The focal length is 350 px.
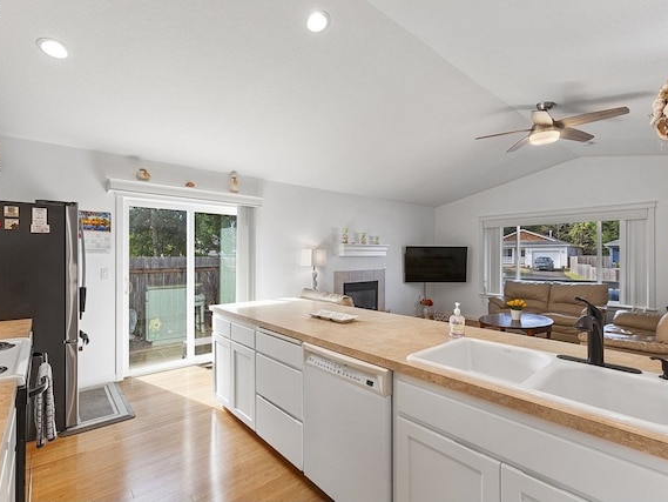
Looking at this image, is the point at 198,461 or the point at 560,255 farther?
the point at 560,255

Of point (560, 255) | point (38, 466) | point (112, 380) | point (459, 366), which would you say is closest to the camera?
point (459, 366)

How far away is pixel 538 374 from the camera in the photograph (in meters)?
1.31

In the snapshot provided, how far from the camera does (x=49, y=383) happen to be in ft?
5.79

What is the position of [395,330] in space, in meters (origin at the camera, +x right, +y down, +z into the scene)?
(0.36, 0.48, 2.09)

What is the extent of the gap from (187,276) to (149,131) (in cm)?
176

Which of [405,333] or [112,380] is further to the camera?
[112,380]

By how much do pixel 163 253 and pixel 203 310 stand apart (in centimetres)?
88

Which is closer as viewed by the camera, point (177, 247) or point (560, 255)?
point (177, 247)

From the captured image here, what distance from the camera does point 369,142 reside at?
3.98 metres

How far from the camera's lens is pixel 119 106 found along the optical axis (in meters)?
2.70

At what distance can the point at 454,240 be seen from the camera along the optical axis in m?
6.99

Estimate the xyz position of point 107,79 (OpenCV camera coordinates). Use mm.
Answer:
(-1616, -1219, 2391)

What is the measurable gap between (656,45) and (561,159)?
3716mm

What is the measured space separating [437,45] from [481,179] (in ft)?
12.2

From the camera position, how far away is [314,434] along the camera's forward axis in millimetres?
1886

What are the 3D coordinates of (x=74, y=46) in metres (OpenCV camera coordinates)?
(-1.63, -1.28, 2.09)

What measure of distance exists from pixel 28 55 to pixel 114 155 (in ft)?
4.57

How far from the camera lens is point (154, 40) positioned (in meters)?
2.14

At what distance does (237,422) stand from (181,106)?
2.62 metres

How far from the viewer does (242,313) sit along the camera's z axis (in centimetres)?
258

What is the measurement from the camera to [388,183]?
5.43 metres

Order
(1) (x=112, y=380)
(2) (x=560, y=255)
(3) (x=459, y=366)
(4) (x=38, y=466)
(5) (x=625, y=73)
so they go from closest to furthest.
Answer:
1. (3) (x=459, y=366)
2. (4) (x=38, y=466)
3. (5) (x=625, y=73)
4. (1) (x=112, y=380)
5. (2) (x=560, y=255)
